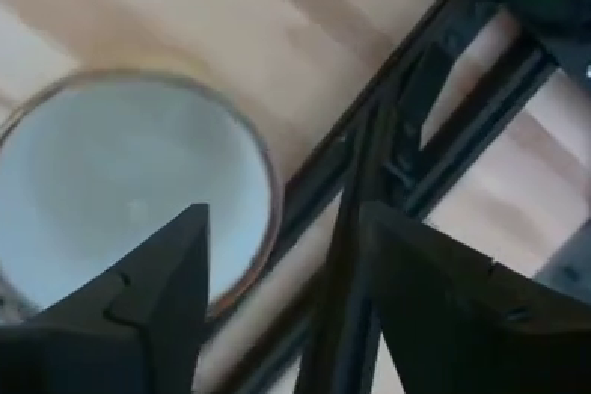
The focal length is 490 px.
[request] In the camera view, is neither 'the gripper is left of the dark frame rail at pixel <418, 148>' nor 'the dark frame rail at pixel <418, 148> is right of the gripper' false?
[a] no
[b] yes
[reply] b
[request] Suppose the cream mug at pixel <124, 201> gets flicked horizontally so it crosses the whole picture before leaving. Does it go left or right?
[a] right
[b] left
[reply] a
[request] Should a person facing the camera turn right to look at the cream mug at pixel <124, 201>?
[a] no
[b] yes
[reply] b
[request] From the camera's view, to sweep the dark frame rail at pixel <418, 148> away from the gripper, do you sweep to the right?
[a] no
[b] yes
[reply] b
